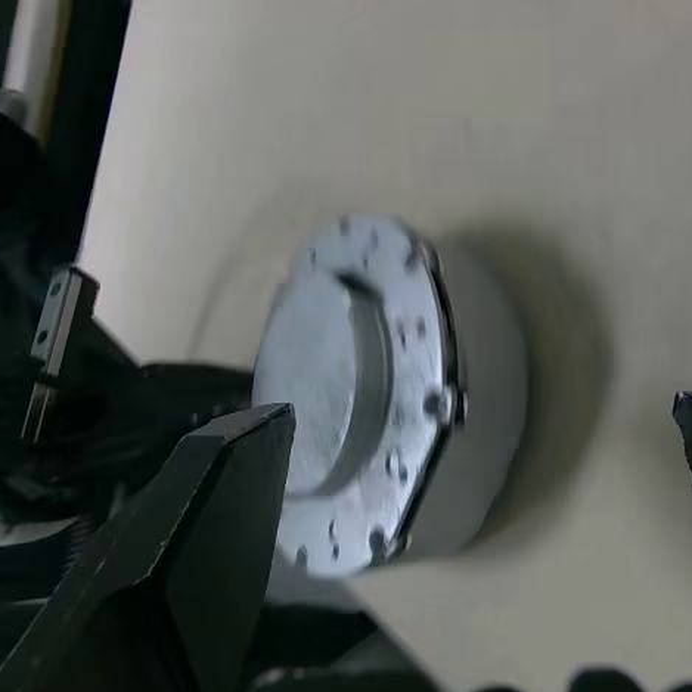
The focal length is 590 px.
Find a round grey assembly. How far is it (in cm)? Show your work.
Pixel: (393, 350)
Opposite edges: (361, 215), (419, 554)
Apparent size = √((419 - 361)² + (554 - 215)²) = 344 px
Actual size ≈ 8.1 cm
Depth = focal length · actual size / apparent size = 590 · 8.1 / 344 = 13.9 cm
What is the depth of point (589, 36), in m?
0.14
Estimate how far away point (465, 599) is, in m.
0.15
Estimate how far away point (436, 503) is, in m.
0.12
